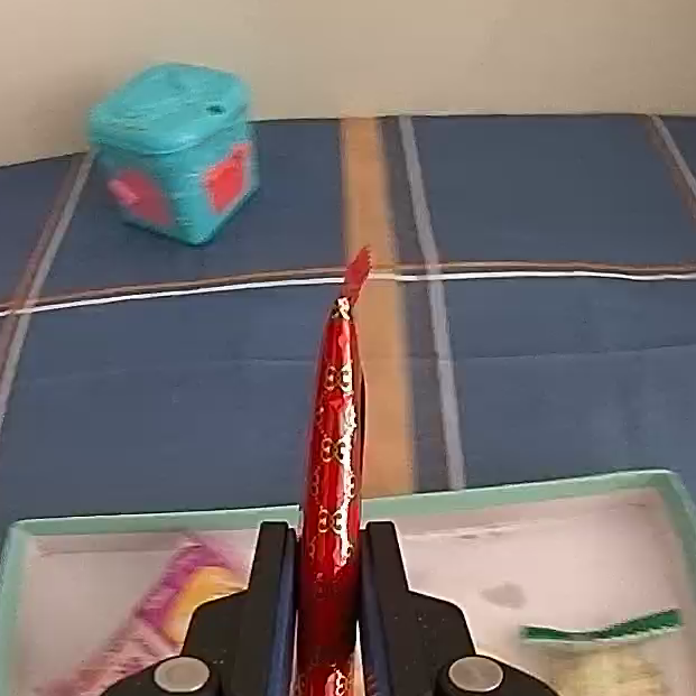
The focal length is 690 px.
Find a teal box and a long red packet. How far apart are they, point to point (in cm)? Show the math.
Teal box: pixel (177, 170), depth ~ 36.9 cm
Long red packet: pixel (331, 535), depth ~ 10.6 cm
Offset in the image plane ~ 15.5 cm
Depth offset = 36.9 - 10.6 = 26.3 cm
Distance = sqrt(offset in the image plane**2 + depth offset**2) = sqrt(15.5**2 + 26.3**2) = 30.5 cm
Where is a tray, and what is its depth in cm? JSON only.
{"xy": [690, 539], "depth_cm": 25.4}
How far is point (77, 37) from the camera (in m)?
0.42
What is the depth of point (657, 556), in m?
0.27
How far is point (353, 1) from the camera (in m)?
0.42
